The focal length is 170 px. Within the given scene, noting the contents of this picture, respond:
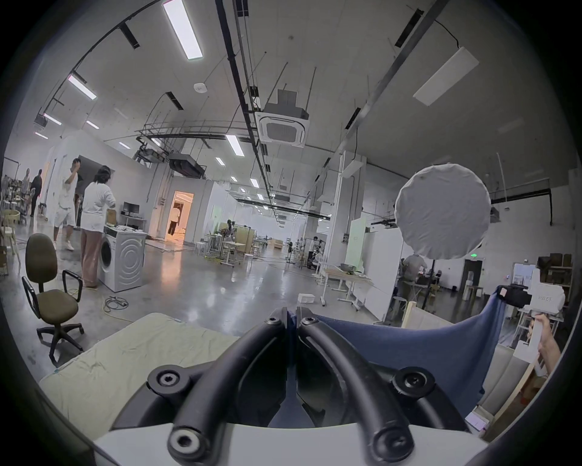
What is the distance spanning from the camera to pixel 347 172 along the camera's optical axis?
471.4cm

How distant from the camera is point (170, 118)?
4.827m

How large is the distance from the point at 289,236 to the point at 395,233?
5.512m

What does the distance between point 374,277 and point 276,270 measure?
353.4 cm

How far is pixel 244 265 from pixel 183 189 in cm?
431.4

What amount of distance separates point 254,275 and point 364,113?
16.605ft

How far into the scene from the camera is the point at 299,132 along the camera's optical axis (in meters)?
2.999

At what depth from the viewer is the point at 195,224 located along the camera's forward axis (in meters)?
6.388

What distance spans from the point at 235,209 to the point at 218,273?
4.006 meters

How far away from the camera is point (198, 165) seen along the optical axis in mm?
6119

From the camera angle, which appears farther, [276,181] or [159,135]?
[276,181]

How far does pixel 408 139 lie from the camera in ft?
14.024

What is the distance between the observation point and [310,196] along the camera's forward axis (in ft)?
27.062

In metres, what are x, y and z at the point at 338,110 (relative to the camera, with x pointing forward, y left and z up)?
(4.178, -1.408, 3.680)

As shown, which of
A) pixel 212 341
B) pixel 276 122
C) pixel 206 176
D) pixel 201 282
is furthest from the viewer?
pixel 206 176

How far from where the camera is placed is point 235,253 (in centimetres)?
617.3

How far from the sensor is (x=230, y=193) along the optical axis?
763.4cm

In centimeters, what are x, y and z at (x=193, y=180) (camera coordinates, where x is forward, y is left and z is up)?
(647.9, 420.6, 228.6)

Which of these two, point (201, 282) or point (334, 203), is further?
point (334, 203)

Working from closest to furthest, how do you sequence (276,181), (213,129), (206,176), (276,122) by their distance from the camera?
(276,122), (213,129), (206,176), (276,181)

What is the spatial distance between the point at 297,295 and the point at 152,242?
5.653 meters

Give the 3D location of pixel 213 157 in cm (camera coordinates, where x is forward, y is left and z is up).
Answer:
(698.8, 359.7, 351.9)

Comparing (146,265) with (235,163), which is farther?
(235,163)
